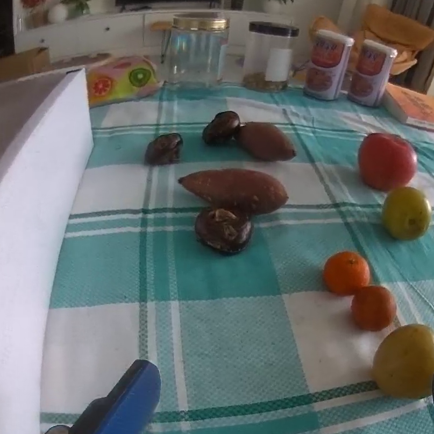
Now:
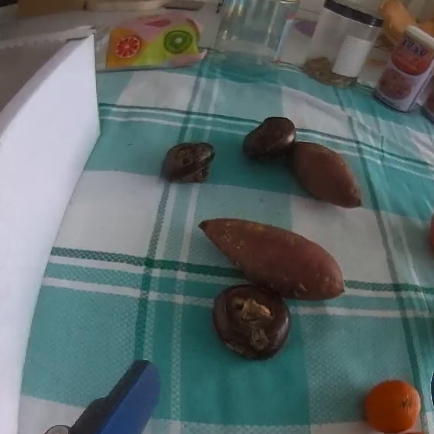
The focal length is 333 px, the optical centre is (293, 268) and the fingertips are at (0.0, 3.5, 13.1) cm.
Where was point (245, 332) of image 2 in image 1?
[219, 229]
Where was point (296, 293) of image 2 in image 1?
[253, 205]
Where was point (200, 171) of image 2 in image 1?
[173, 152]
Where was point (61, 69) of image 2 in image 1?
[65, 94]
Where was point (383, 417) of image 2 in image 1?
[337, 275]
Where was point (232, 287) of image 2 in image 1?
[207, 209]
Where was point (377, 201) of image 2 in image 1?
[312, 157]
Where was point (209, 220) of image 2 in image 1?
[184, 176]
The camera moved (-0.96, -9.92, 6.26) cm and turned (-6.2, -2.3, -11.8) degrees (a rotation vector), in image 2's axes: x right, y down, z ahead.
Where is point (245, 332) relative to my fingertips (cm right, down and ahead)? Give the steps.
Same point in image 1: (219, 229)
Lens distortion: small
Corrected for the turn = (219, 229) rotated by (6.2, 2.3, 11.8) degrees = (245, 179)
Disparity in y = 179 − 332 = -153 px
Pixels from centre = 179 − 268 = -89 px
Depth = (focal length × move down − pixels from centre × move ahead) ÷ disparity = (333 × (-9.92) − (-89) × 6.26) ÷ (-153) = (-3303.36 − (-557.14)) ÷ (-153) = -2746.22 ÷ (-153) = 17.9 cm
Right of the camera = (x − centre x) × depth ÷ focal length = (245 − 293) × 17.9 ÷ 333 = -2.6 cm
Down from the camera = (y − centre y) × depth ÷ focal length = (332 − 268) × 17.9 ÷ 333 = 3.4 cm
Offset = (right, down, depth) − fingertips = (-2.6, 3.4, 17.9) − (0.0, 3.5, 13.1) = (-2.6, -0.1, 4.8) cm
Is that point where the fingertips would close? no
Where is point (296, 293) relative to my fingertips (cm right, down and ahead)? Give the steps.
Same point in image 1: (253, 205)
Lens distortion: small
Corrected for the turn = (253, 205) rotated by (6.2, 2.3, 11.8) degrees = (283, 162)
Disparity in y = 162 − 293 = -131 px
Pixels from centre = 162 − 268 = -106 px
Depth = (focal length × move down − pixels from centre × move ahead) ÷ disparity = (333 × (-9.92) − (-106) × 6.26) ÷ (-131) = (-3303.36 − (-663.56)) ÷ (-131) = -2639.8 ÷ (-131) = 20.2 cm
Right of the camera = (x − centre x) × depth ÷ focal length = (296 − 293) × 20.2 ÷ 333 = 0.2 cm
Down from the camera = (y − centre y) × depth ÷ focal length = (293 − 268) × 20.2 ÷ 333 = 1.5 cm
Offset = (right, down, depth) − fingertips = (0.2, 1.5, 20.2) − (0.0, 3.5, 13.1) = (0.2, -2.0, 7.1) cm
Is that point where the fingertips would close? no
